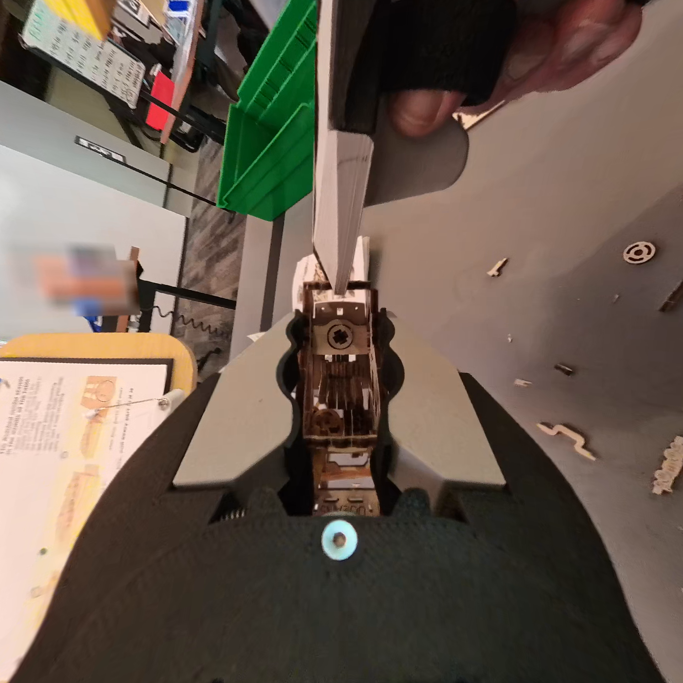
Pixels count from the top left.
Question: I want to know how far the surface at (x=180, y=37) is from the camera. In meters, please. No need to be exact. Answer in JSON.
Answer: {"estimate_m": 1.93}

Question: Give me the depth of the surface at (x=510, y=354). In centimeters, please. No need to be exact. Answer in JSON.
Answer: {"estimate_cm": 22}

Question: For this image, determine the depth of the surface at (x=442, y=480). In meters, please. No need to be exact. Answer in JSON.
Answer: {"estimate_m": 0.06}

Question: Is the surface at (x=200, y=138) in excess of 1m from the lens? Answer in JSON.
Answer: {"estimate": true}

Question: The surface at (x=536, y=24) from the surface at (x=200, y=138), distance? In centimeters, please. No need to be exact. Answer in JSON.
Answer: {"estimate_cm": 324}

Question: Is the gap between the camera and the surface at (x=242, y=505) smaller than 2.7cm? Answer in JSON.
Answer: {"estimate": false}

